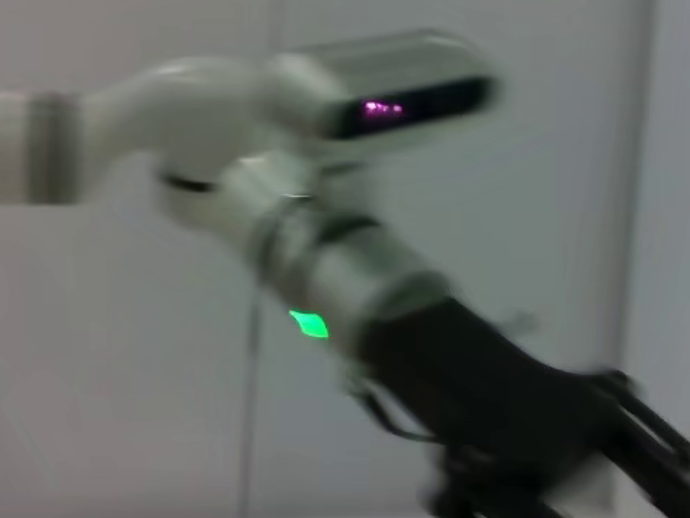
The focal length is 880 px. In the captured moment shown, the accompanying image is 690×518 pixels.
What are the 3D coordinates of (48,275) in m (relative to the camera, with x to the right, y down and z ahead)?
(-0.243, 0.014, 0.740)

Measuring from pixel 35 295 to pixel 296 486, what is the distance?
0.28 m

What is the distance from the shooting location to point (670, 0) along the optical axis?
816 mm

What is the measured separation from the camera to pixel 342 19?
774 mm

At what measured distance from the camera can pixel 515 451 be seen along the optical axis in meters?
0.36

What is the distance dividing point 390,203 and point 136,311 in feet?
0.79

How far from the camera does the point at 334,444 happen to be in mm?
803

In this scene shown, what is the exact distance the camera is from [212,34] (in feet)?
2.46

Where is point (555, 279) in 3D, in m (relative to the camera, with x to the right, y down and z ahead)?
(0.201, 0.020, 0.838)

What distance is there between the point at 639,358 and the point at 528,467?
51.1cm

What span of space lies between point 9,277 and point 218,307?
0.551ft

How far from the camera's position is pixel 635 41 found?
0.83 m

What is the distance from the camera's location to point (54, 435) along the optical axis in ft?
2.46

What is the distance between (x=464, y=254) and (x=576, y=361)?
15.8 cm

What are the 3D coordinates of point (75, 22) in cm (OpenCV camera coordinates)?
(-21.6, -18.9, 72.9)

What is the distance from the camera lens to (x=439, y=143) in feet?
2.63

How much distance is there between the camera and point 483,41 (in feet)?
2.64

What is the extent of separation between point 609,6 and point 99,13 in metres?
0.45
